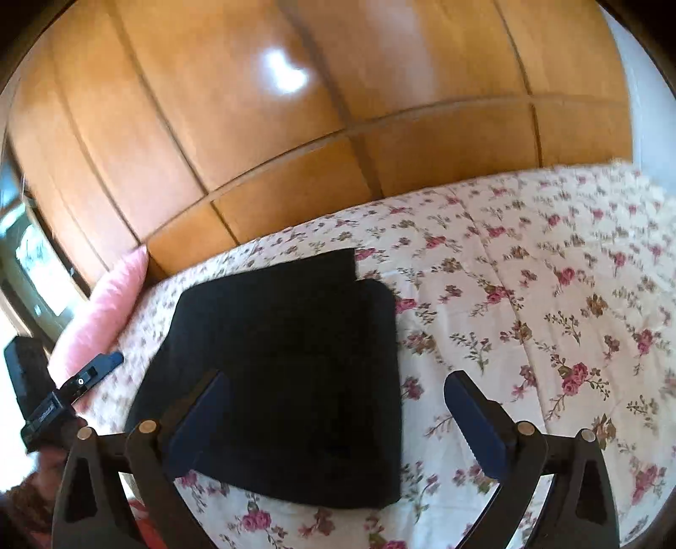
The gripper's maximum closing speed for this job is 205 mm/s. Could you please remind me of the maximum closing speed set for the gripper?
The gripper's maximum closing speed is 205 mm/s.

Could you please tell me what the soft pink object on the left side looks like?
A pink pillow

Which is nearest the camera out of the floral bedspread @ x=528, y=296 and the spot @ x=295, y=127? Reply in plain English.
The floral bedspread, it seems.

how far away is point x=375, y=159 from the camera in this shot
Give it in inches. Reply in plain English.
Approximately 18.7 in.

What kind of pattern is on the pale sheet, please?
Pink flowers with leafy sprigs

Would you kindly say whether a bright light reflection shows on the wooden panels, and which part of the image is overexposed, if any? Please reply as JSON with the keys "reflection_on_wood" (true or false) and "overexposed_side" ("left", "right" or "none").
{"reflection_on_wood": true, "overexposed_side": "left"}

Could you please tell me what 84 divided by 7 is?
It is 12

